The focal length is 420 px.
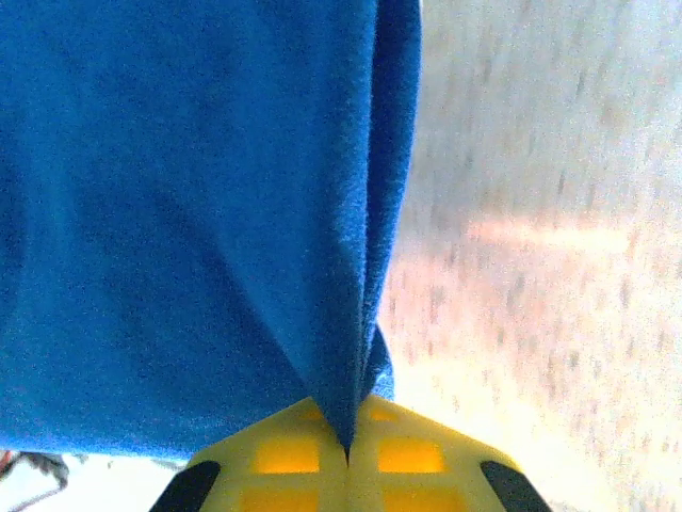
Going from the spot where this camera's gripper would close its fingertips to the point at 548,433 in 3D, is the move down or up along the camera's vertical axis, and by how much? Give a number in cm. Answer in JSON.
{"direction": "down", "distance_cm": 3.1}

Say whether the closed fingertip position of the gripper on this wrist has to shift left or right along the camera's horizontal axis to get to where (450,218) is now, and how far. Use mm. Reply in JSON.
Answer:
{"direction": "right", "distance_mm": 32}

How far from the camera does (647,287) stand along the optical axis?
116 mm

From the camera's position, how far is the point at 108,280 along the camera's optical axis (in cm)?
14.1

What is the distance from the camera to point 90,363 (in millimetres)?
144

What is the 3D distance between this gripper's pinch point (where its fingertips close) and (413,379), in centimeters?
8.2

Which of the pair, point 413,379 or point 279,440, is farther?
point 413,379

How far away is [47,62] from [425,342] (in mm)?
160

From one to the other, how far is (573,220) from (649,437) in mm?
86

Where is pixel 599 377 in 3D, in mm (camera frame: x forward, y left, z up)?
(136, -85, -38)

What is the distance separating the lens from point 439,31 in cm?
10.5

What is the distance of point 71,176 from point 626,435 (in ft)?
0.688

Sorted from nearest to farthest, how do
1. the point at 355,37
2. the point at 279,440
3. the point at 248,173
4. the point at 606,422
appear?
1. the point at 279,440
2. the point at 355,37
3. the point at 248,173
4. the point at 606,422

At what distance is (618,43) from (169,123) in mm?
120

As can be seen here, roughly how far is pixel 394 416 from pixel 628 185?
8.4 centimetres

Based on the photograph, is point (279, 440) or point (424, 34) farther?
point (424, 34)

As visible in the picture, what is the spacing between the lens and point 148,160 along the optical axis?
13.2 cm

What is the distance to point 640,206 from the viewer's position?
10.6 cm

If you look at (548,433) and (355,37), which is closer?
(355,37)

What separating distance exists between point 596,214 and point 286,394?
10.1 cm

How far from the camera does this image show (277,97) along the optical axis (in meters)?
0.112

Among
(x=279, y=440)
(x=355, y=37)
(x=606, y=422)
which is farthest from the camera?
(x=606, y=422)

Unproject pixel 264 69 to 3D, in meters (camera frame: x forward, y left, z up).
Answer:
(0.113, 0.021, 0.052)

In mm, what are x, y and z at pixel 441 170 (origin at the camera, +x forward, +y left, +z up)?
(122, -29, 26)

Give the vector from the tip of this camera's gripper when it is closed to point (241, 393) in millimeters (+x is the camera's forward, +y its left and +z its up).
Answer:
(37, 33, -7)

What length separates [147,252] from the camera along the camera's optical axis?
137 mm

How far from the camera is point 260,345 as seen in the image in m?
0.126
